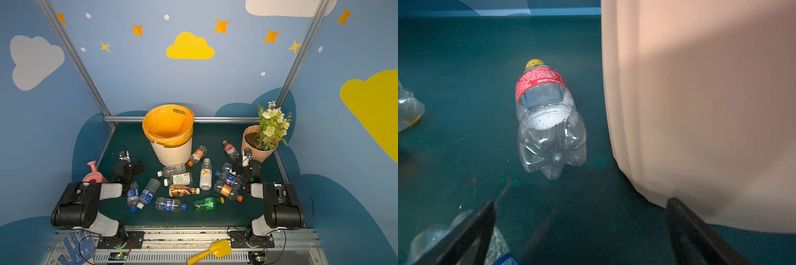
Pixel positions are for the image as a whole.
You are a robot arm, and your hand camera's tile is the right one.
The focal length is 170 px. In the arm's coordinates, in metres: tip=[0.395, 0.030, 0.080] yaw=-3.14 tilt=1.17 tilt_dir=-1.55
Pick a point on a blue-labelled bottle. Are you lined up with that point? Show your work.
Blue-labelled bottle: at (503, 264)
Going straight down, the gripper lands at: (574, 229)
Error right in the picture ≈ -0.041 m
Error up in the picture ≈ -0.022 m
Picture right, in the arm's axes = (cos(yaw), sin(yaw)) = (cos(-3.14), sin(-3.14)) = (-1.000, -0.002)
Picture up, in the arm's axes = (-sin(yaw), cos(yaw)) = (0.002, -1.000)
Move = error right × picture right + error up × picture up = -0.041 × (-1.000, -0.002) + (-0.022) × (0.002, -1.000) = (0.041, 0.022) m
New position = tip + move = (0.395, 0.030) + (0.041, 0.022) = (0.436, 0.052) m
Distance to move = √(0.041² + 0.022²) = 0.047 m
Lined up (within 0.02 m)? 0.047 ≥ 0.02, so no
